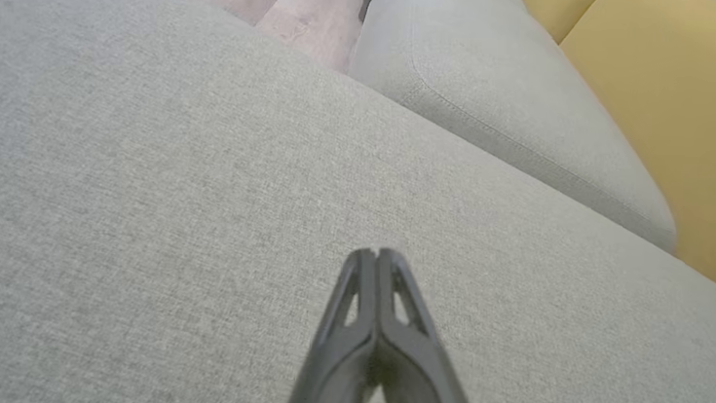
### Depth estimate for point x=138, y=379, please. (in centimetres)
Roughly 16.0 centimetres.

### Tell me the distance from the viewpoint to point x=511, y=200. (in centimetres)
Close to 39.1 centimetres.

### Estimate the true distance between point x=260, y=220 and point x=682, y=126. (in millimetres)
It's about 1006 millimetres.

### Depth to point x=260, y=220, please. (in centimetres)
Roughly 23.4 centimetres from the viewpoint.

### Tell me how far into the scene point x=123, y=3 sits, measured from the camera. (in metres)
Around 0.338 metres.

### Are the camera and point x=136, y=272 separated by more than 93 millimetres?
yes

